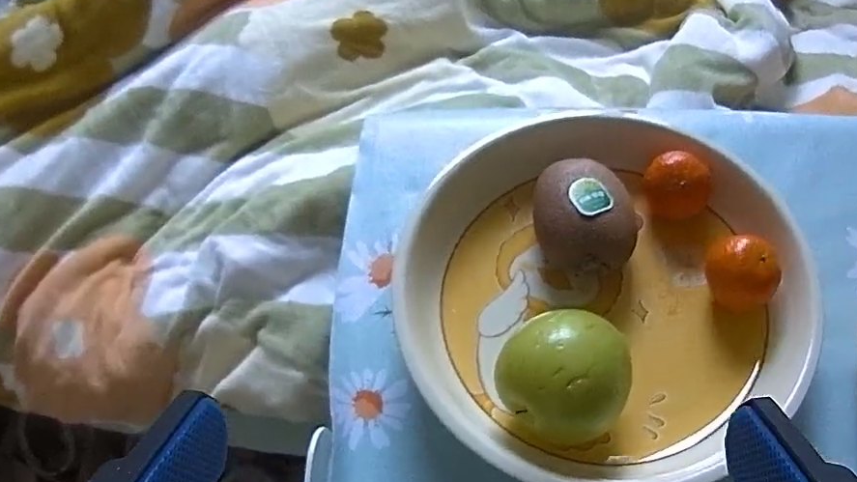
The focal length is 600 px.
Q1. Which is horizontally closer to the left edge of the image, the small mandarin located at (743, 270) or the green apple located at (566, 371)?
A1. the green apple

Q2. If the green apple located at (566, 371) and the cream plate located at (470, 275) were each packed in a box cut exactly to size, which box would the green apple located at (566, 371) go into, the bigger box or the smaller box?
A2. the smaller box

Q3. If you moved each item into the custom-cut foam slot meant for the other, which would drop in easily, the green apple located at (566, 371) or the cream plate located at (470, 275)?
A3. the green apple

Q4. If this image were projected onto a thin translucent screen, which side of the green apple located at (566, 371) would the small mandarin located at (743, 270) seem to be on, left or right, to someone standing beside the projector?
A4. right

